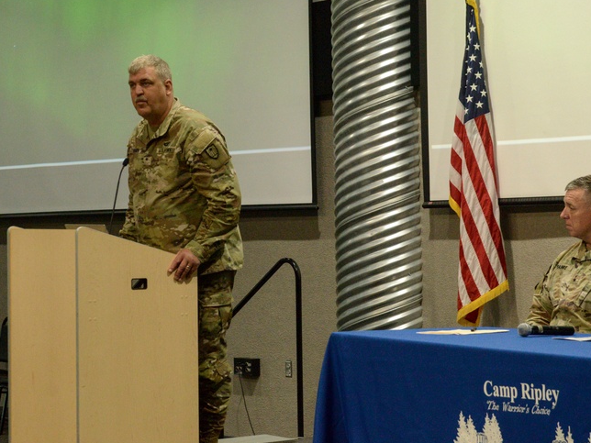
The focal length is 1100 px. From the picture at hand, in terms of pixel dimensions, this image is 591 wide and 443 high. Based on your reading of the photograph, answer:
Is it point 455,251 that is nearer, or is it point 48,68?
point 455,251

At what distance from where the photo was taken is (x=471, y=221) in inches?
198

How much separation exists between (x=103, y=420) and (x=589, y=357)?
6.40ft

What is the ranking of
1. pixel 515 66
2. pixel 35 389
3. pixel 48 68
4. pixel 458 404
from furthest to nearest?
pixel 48 68 > pixel 515 66 > pixel 35 389 > pixel 458 404

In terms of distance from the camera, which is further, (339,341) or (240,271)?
(240,271)

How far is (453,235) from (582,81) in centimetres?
105

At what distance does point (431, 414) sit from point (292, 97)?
10.2 feet

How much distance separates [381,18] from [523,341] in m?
2.48

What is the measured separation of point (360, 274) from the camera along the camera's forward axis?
5239mm

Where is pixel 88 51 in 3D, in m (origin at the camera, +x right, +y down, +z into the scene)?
(-1.34, -1.10, 7.08)

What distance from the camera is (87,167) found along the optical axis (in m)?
7.09

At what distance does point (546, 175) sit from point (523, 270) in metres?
0.50

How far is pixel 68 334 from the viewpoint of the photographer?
4.05 meters

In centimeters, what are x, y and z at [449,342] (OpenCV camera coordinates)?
(43, 34, 315)

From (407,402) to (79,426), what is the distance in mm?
1325

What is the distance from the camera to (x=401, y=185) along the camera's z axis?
5.23 metres

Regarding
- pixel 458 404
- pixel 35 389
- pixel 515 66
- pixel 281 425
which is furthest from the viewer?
pixel 281 425

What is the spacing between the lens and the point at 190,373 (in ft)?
14.0

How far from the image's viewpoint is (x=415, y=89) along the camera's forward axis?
5483mm

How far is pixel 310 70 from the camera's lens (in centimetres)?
590

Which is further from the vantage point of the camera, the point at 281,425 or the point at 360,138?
the point at 281,425

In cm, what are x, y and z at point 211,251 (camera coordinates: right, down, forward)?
(-32, 12, 421)

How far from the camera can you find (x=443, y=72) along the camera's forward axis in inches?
210
